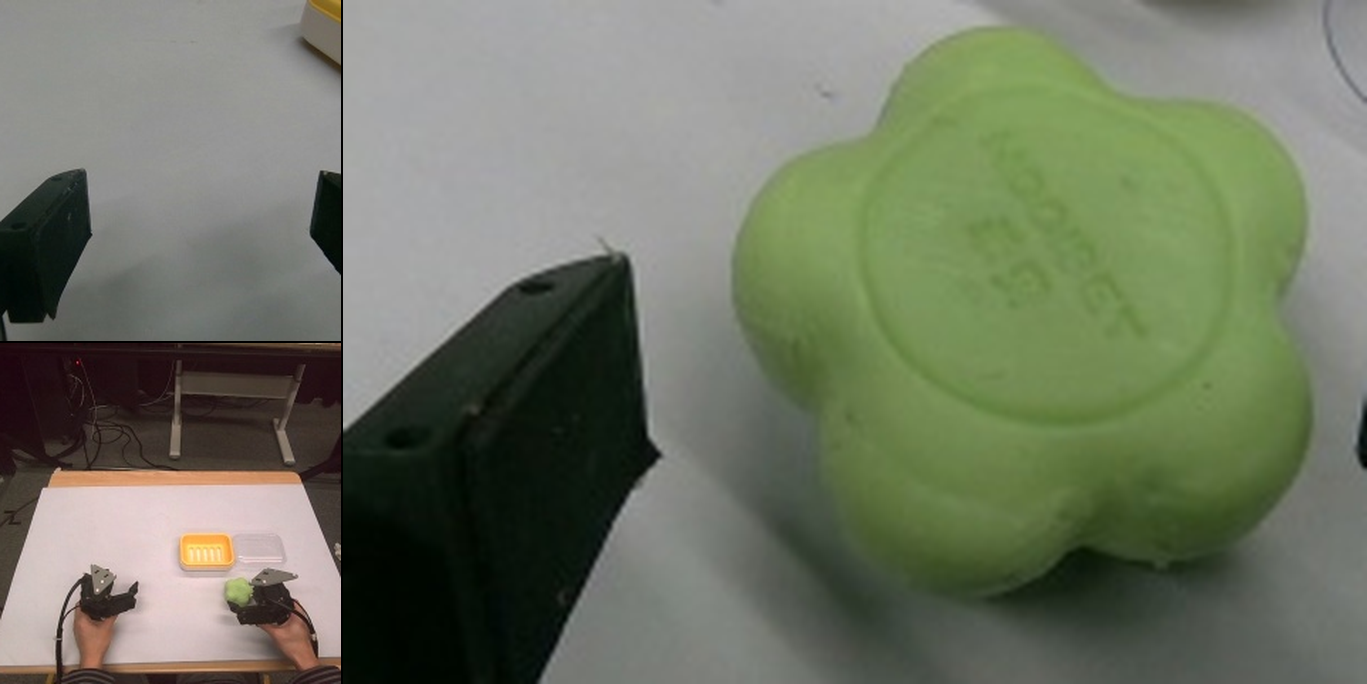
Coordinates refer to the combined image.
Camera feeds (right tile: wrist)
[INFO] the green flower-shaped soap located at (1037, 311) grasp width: 6.0 centimetres.
